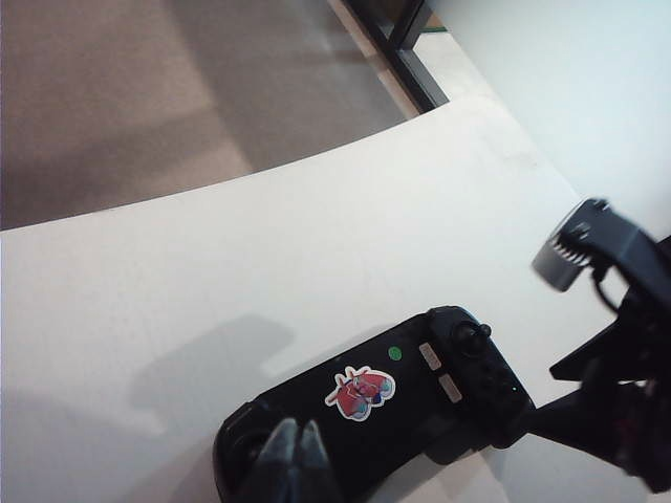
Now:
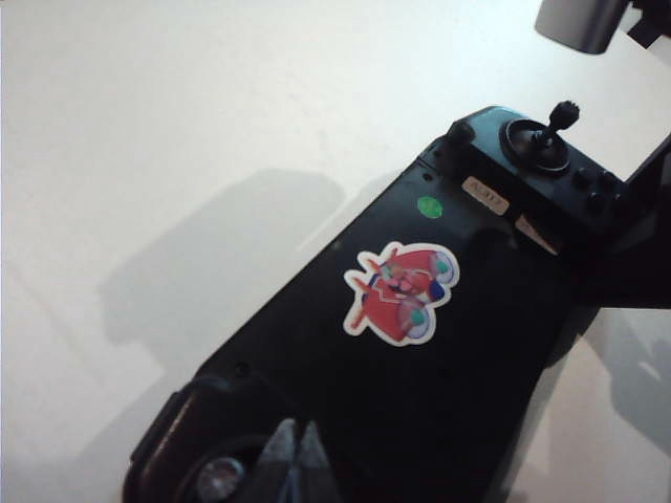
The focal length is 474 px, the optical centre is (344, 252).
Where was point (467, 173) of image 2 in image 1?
[425, 340]
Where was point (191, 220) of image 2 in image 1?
[277, 321]
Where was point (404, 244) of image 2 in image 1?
[371, 369]
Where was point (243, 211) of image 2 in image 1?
[304, 322]
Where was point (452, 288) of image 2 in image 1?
[386, 400]
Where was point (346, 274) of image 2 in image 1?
[336, 374]
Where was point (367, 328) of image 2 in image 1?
[335, 405]
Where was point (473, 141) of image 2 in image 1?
[432, 325]
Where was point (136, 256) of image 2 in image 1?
[247, 332]
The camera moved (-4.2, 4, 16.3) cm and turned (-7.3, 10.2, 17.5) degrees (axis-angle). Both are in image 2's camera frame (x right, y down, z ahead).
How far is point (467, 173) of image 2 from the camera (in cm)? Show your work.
Same point in image 1: (425, 340)
Lens distortion: small
With the camera's turn undone = (425, 340) rotated by (7.3, -10.2, -17.5) degrees = (353, 264)
Parallax in x = 353 − 467 = -114 px
Pixels from centre = 353 − 344 = 9 px
Depth = (focal length × move right − pixels from centre × move ahead) / parallax = (474 × (-4.2) − 9 × 16.3) / (-114) = (-1990.8 − 146.7) / (-114) = -2137.5 / (-114) = 18.8 cm
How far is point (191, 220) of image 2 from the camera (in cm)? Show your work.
Same point in image 1: (277, 321)
Lens distortion: small
With the camera's turn undone = (277, 321) rotated by (7.3, -10.2, -17.5) degrees = (206, 293)
Parallax in y = 293 − 220 = 73 px
Pixels from centre = 293 − 252 = 41 px
Depth = (focal length × move down − pixels from centre × move ahead) / parallax = (474 × 4 − 41 × 16.3) / 73 = (1896 − 668.3) / 73 = 1227.7 / 73 = 16.8 cm
